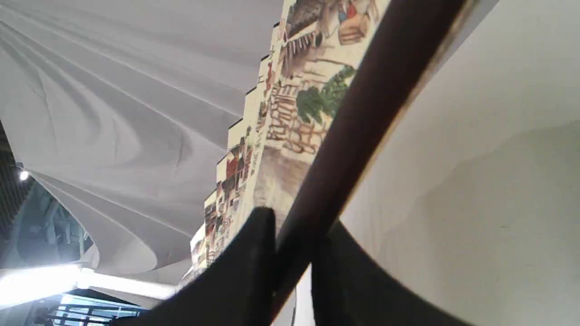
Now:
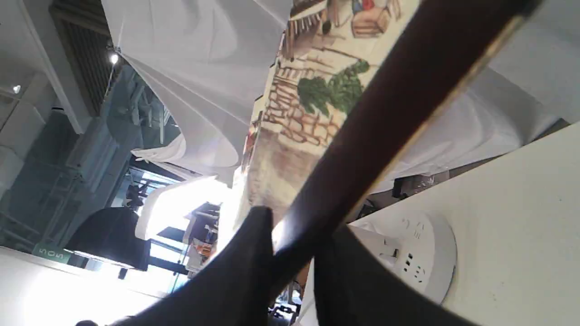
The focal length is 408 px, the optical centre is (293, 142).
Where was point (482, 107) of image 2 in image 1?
hidden
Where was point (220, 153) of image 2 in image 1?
[139, 257]
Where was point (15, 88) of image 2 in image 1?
out of view
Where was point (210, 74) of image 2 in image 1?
[118, 177]
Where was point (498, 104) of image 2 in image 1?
hidden
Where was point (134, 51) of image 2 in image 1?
[37, 165]
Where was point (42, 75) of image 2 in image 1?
out of view
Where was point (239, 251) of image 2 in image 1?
on the gripper
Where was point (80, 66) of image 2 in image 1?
out of view
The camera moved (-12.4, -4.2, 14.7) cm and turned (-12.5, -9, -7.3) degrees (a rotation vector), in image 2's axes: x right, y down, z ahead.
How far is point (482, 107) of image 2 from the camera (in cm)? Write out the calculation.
In image 1: hidden, so can't triangulate
Estimated depth ≈ 160.7 cm
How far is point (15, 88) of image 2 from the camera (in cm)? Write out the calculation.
In image 1: out of view, so can't triangulate
Estimated depth ≈ 476.5 cm
